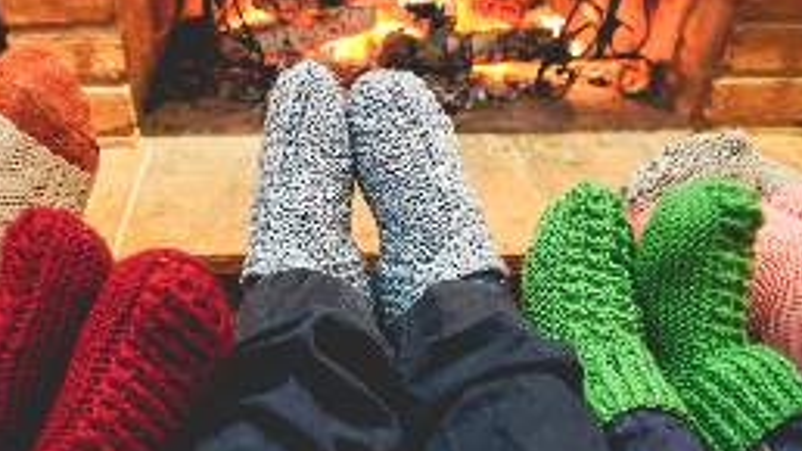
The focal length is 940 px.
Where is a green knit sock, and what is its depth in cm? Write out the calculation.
Location: (595, 300)
Endpoints: (561, 197), (629, 409)
Size in the image = sqrt((629 - 561)^2 + (409 - 197)^2) = 223 px
True size ≈ 16.9 cm
Depth = focal length * true size / size in the image = 940 * 16.9 / 223 = 71.2 cm
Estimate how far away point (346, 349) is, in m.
0.59
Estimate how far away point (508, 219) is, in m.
1.02
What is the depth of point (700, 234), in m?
0.66
